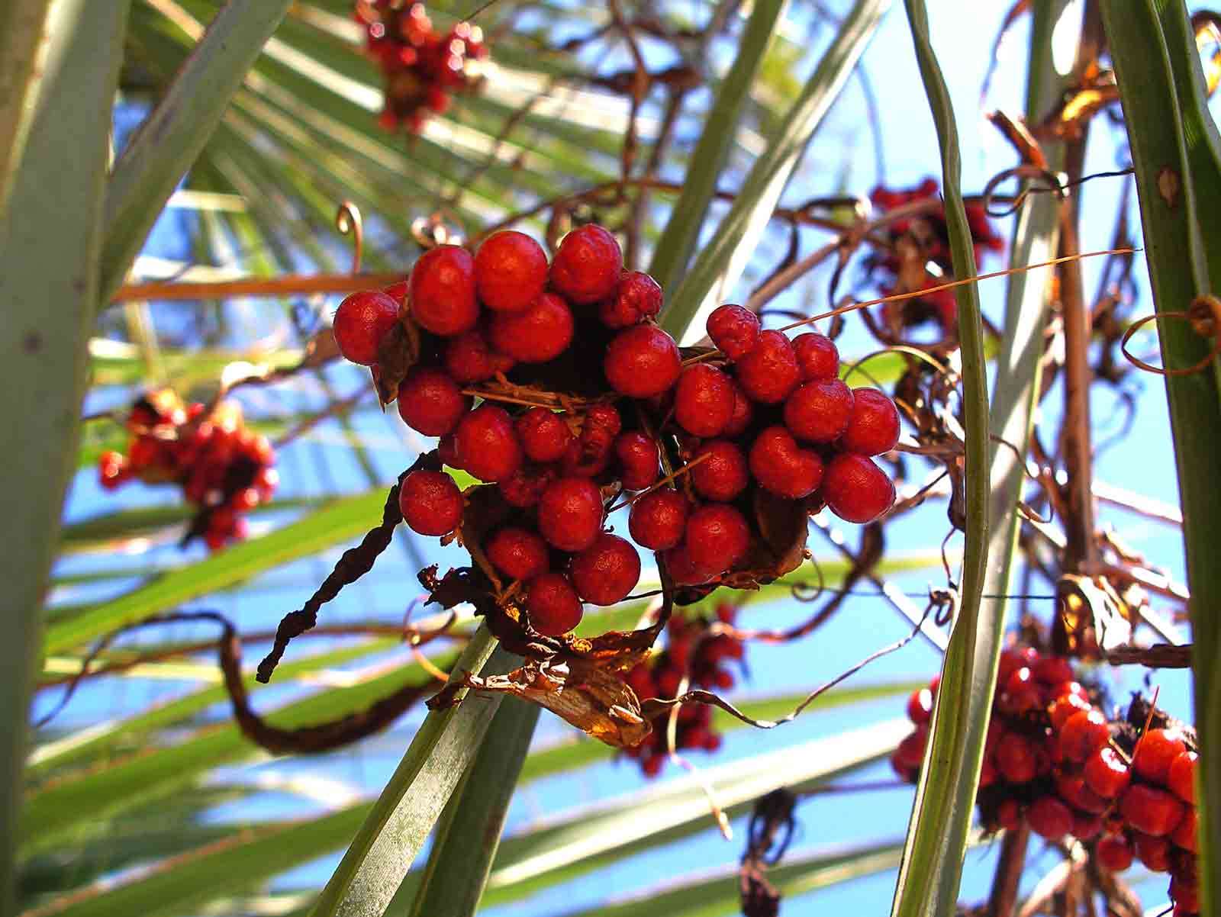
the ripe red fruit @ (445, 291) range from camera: 16.4 cm
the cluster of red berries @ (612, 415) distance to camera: 17.5 cm
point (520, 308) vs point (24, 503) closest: point (24, 503)
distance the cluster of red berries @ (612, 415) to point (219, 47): 5.0 cm
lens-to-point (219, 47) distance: 16.1 cm
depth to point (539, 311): 16.8 cm
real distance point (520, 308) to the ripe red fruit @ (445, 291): 0.7 cm
